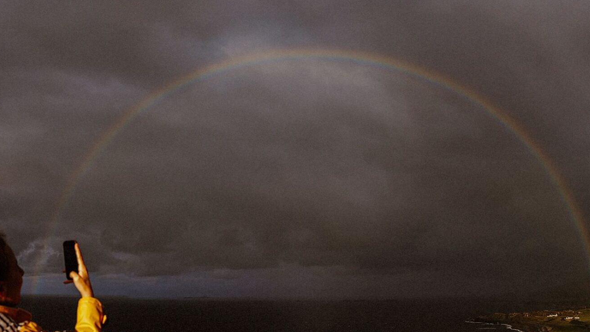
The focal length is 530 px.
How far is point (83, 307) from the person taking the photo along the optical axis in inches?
122

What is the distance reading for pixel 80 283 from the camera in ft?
10.7

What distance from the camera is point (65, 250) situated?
3409mm

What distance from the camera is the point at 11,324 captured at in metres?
2.79

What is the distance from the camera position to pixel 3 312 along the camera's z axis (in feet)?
9.38
